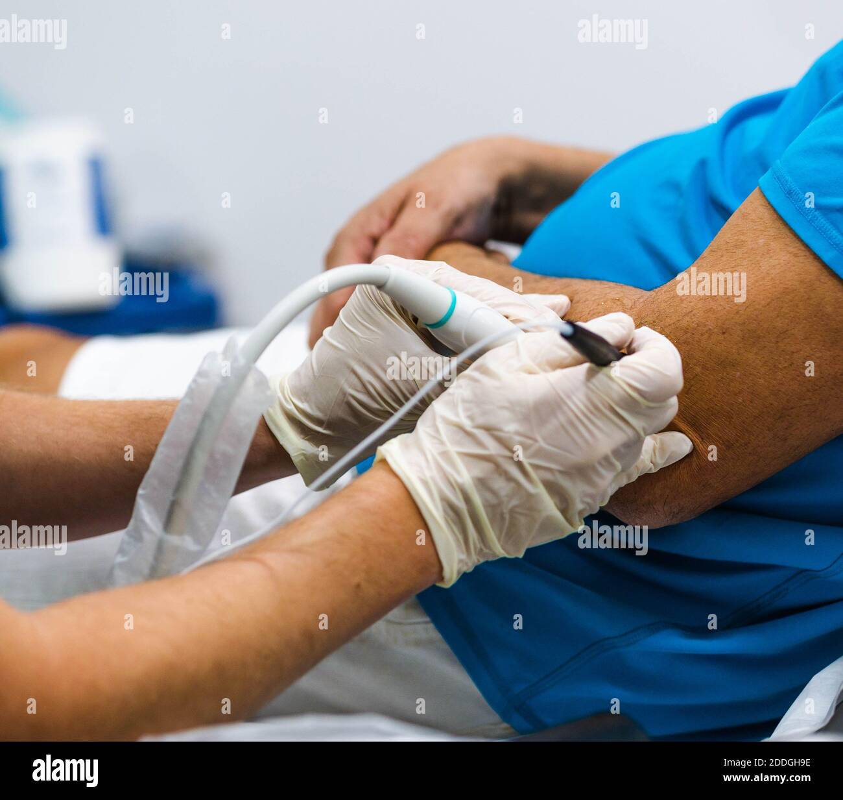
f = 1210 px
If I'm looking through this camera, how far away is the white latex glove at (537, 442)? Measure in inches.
about 25.2 inches
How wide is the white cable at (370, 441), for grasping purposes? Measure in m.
about 0.004 meters
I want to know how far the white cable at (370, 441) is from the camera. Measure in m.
about 0.671 meters
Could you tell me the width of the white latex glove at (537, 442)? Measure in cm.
about 10.1 centimeters
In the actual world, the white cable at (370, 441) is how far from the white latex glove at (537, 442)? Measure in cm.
about 9.5 centimeters
